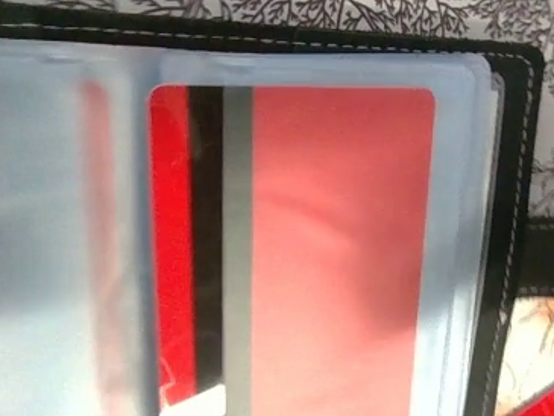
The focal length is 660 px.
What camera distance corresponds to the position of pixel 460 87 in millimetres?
129

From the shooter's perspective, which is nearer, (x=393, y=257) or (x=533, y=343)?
(x=393, y=257)

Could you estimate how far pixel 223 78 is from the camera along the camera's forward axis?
11.4cm

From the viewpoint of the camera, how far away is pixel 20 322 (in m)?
0.12

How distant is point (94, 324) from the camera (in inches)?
4.84

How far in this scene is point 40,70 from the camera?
0.373 ft

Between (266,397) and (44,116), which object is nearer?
(44,116)

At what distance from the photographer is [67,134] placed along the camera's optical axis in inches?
4.47

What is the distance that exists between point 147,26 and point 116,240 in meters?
0.04

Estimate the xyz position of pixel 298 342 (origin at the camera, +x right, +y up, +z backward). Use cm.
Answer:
(0.5, -2.7, -13.3)

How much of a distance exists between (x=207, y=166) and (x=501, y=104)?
0.214 feet

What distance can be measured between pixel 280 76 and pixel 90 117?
3.2 cm

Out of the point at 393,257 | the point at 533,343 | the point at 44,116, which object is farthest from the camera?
the point at 533,343

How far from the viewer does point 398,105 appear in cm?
12.5

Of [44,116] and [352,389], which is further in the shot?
[352,389]

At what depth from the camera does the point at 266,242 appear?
0.12 metres

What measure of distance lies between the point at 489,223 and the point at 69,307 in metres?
0.09

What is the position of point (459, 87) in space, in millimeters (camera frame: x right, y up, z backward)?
(37, 24, -129)

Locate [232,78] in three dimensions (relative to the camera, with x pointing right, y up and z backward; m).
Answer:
(-0.007, 0.022, -0.114)

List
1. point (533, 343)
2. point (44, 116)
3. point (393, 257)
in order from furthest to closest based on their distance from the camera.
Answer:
1. point (533, 343)
2. point (393, 257)
3. point (44, 116)

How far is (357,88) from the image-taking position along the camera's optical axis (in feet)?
0.40

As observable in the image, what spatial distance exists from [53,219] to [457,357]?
0.09 m
